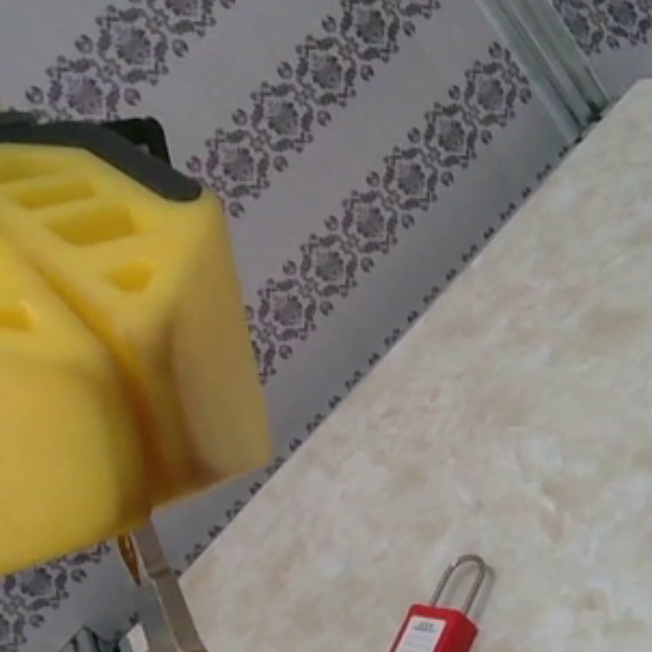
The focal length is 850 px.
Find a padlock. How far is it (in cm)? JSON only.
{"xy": [432, 642], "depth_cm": 47.6}
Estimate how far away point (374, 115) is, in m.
0.810
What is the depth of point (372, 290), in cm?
85.5
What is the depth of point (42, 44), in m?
0.698
